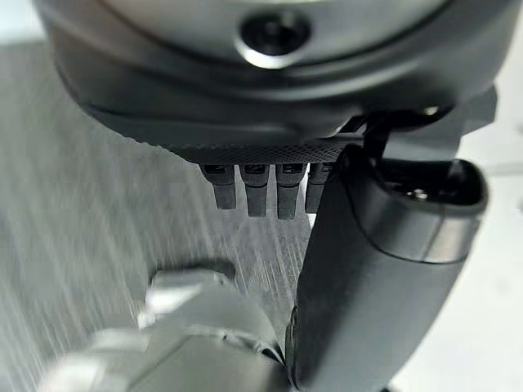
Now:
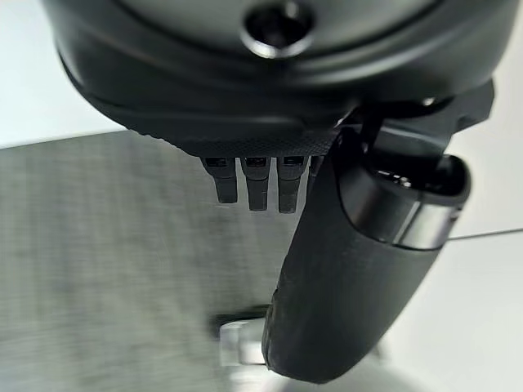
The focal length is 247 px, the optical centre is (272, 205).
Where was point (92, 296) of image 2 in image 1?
[24, 242]
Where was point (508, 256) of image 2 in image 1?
hidden
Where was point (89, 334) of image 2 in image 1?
[30, 275]
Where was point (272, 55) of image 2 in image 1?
moved
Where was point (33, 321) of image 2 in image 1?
out of view
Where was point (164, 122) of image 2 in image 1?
on the gripper
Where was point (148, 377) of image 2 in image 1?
[95, 306]
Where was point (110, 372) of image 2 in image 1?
[58, 305]
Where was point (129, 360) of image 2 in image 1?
[74, 294]
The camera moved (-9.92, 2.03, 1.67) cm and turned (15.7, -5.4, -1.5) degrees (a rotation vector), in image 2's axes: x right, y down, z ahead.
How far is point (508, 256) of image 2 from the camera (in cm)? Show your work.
Match in image 1: hidden, so can't triangulate
Depth ~ 31.6 cm
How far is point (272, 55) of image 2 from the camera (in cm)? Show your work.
Match in image 1: it moved, so can't triangulate
Depth ~ 4.5 cm
